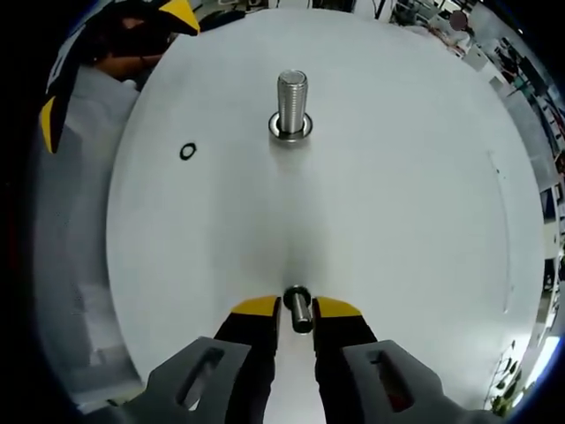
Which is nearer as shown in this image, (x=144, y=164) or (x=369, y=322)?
(x=369, y=322)

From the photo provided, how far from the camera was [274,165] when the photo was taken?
0.494 ft

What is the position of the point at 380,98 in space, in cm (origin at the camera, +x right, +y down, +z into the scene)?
(10.6, -13.8, 16.9)

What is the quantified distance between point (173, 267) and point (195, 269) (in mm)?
23

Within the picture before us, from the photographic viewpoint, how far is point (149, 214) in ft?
0.466

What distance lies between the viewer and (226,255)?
5.39 inches

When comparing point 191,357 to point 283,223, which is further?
point 283,223

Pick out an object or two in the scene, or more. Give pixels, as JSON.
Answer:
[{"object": "small silver bolt", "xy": [297, 313]}]

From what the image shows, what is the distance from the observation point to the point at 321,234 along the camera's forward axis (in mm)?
141

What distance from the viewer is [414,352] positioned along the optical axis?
0.391 feet

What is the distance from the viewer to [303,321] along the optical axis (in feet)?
0.269

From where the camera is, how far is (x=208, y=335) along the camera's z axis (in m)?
0.124

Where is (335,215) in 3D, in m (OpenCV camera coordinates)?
(0.035, 0.000, 0.143)

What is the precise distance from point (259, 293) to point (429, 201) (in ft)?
0.581

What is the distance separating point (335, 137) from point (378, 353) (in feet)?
0.535

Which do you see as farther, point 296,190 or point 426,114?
point 426,114

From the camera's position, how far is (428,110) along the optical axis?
0.172 metres
